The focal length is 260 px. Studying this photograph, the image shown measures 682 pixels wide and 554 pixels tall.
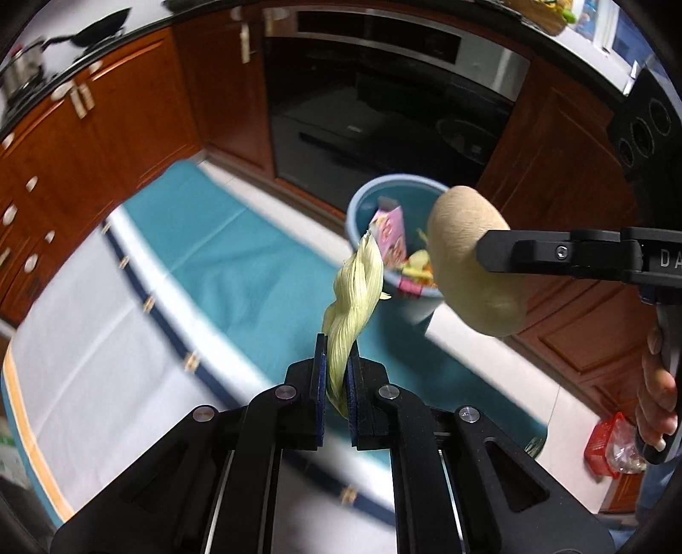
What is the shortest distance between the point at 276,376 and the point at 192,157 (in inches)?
47.16

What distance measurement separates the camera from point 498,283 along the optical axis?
0.100m

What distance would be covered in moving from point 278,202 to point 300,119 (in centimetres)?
40.3

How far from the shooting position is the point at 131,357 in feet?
0.645

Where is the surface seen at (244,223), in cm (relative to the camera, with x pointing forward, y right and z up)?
(28.4, -10.3, 6.1)

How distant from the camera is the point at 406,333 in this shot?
0.754ft

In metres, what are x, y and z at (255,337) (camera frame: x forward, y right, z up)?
(0.220, -0.069, -0.054)

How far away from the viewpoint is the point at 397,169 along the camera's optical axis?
0.550 m

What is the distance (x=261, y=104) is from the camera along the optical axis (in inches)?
24.48

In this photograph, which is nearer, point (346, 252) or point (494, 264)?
point (494, 264)

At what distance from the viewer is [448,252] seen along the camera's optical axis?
0.390 ft

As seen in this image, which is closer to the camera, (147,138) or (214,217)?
(214,217)

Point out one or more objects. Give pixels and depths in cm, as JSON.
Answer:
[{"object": "table", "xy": [239, 273], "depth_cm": 25.1}]

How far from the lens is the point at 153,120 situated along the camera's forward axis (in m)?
0.709

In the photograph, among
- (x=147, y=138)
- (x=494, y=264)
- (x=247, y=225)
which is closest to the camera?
(x=494, y=264)

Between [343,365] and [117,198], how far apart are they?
1.177 m

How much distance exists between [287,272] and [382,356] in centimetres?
11.9

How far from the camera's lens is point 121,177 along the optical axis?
2.410 ft
